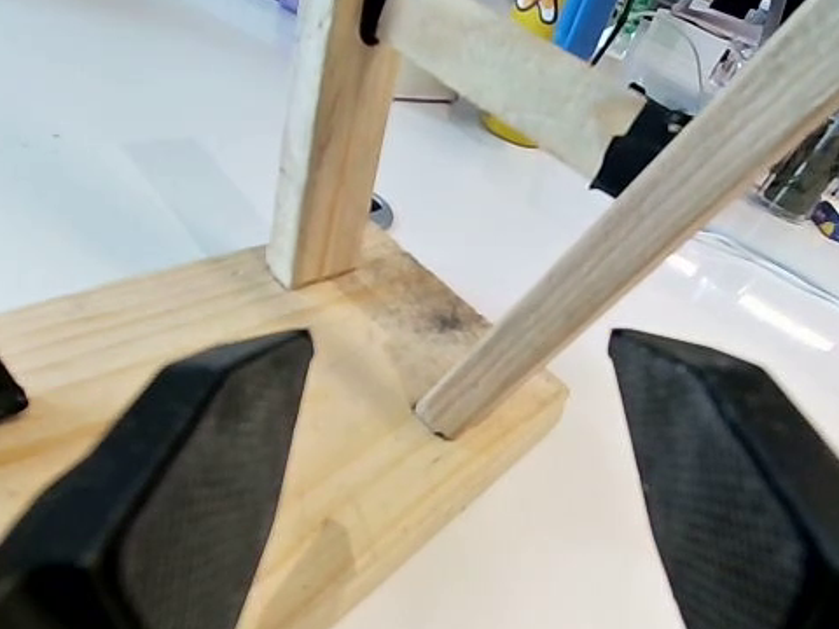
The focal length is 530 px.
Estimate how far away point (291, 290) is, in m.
0.204
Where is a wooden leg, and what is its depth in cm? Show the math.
Position in the image: (341, 93)
Endpoints: (295, 74), (391, 90)
Size in pixels = sqrt((391 - 295)**2 + (90 - 74)**2) = 97 px
Actual size ~ 3.2 cm
Depth = focal length * actual size / size in pixels = 530 * 3.2 / 97 = 17.5 cm
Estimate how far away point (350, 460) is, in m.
0.155
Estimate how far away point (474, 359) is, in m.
0.154
